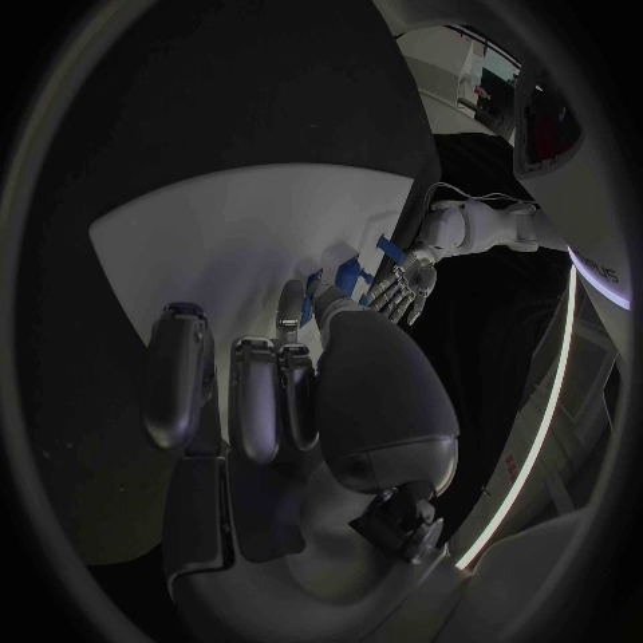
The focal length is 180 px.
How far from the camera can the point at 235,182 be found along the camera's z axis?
64mm

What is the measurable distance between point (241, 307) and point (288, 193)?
6.2 centimetres

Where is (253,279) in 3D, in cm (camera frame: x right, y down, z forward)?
(-3.8, -2.0, 10.5)

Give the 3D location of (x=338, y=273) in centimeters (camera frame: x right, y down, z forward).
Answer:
(2.0, -3.5, 16.6)

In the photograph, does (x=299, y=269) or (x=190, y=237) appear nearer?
(x=190, y=237)

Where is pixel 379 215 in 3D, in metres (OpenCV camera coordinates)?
(0.078, -0.105, 0.201)

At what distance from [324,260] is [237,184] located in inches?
3.98

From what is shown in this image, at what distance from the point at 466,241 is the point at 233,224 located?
1.634 ft

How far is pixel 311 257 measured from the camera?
0.14 m

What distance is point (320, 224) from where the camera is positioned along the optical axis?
0.13 meters

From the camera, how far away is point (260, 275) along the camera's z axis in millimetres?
108

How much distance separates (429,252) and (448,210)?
0.314 ft

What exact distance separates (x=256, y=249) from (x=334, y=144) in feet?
0.24

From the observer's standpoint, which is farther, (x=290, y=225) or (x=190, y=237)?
(x=290, y=225)

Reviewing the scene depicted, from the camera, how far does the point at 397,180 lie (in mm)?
193

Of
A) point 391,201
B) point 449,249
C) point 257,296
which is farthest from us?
point 449,249

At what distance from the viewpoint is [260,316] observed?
131 mm

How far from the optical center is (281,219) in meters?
0.10

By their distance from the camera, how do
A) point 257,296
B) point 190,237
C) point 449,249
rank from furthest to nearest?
point 449,249, point 257,296, point 190,237

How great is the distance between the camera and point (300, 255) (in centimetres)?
12.9

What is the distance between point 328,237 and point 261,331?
0.273 feet

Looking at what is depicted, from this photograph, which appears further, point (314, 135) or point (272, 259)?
point (272, 259)

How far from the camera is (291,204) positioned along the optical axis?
0.314 feet
